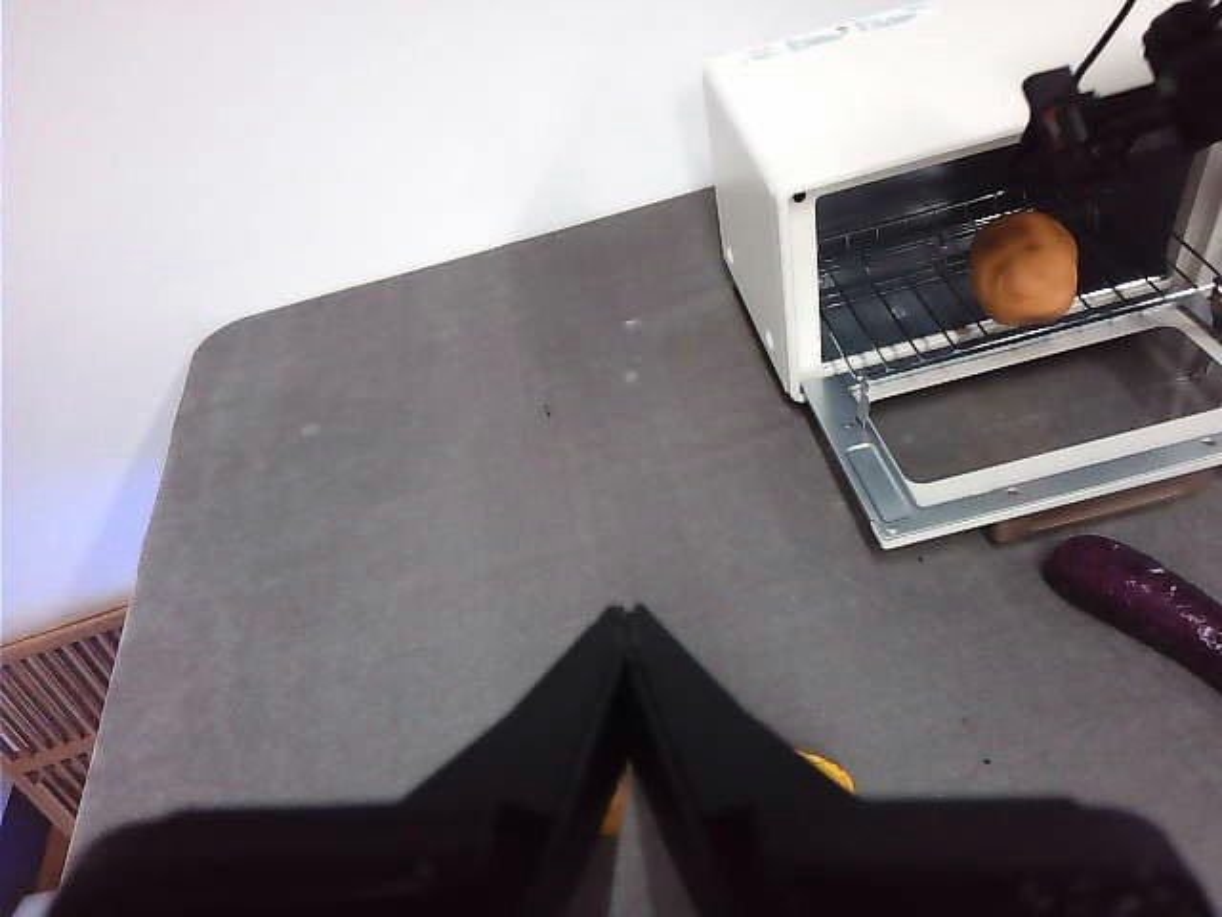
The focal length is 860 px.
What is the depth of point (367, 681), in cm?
57.1
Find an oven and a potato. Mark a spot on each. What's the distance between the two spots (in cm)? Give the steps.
Oven: at (764, 213), depth ≈ 56.7 cm
Potato: at (1026, 264), depth ≈ 56.1 cm
Difference across the image ≈ 17.1 cm
Depth difference = 56.7 − 56.1 = 0.6 cm
Distance = √(difference across the image² + depth difference²) = √(17.1² + 0.6²) = 17.1 cm
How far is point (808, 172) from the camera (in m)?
0.514
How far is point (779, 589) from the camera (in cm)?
55.9
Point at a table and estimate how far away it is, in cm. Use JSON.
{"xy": [442, 497], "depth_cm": 67.3}
